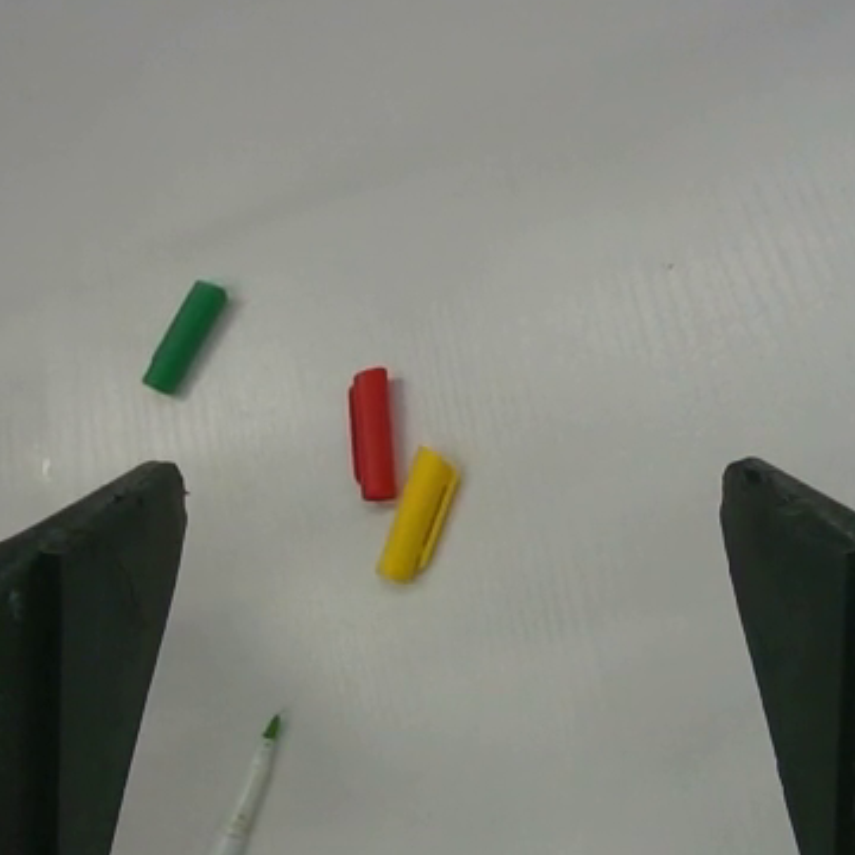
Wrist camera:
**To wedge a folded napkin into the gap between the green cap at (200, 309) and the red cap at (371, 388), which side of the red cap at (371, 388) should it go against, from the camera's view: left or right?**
left

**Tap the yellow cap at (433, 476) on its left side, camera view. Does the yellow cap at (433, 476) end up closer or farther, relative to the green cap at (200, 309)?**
farther

